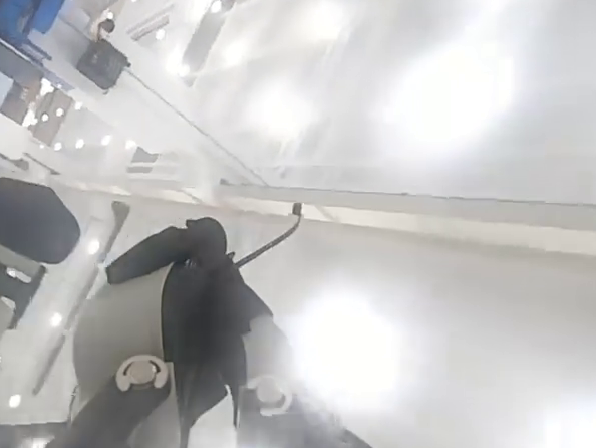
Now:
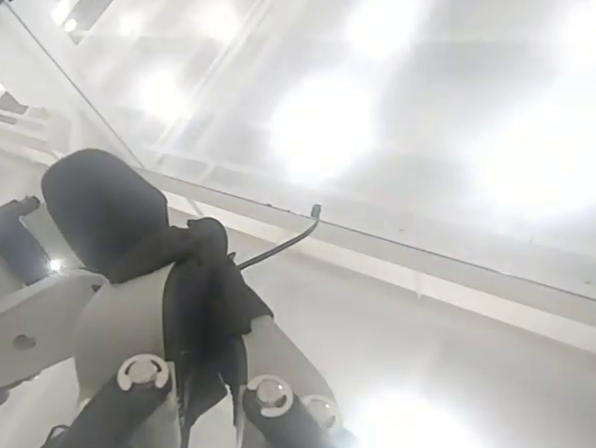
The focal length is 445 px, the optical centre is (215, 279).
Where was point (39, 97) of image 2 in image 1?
[166, 143]
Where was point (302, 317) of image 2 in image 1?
[467, 311]
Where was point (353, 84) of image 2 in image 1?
[485, 39]
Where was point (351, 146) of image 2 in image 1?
[495, 107]
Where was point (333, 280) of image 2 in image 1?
[499, 264]
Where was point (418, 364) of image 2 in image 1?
out of view
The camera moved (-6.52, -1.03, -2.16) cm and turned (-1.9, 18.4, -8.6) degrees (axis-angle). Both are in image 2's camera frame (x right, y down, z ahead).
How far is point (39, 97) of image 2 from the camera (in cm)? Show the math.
Same point in image 1: (166, 143)
Lens distortion: small
Without the rotation = (166, 143) rotated by (1.9, -18.4, 8.6) degrees = (35, 96)
Disparity in x = 35 - 39 = -4 px, too small to triangulate
Depth by eye ≈ 552.4 cm
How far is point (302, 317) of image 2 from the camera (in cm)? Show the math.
Same point in image 1: (467, 311)
Lens distortion: small
Without the rotation = (467, 311) rotated by (1.9, -18.4, 8.6) degrees = (297, 316)
Disparity in x = 297 - 302 = -5 px, too small to triangulate
Depth by eye ≈ 439.6 cm
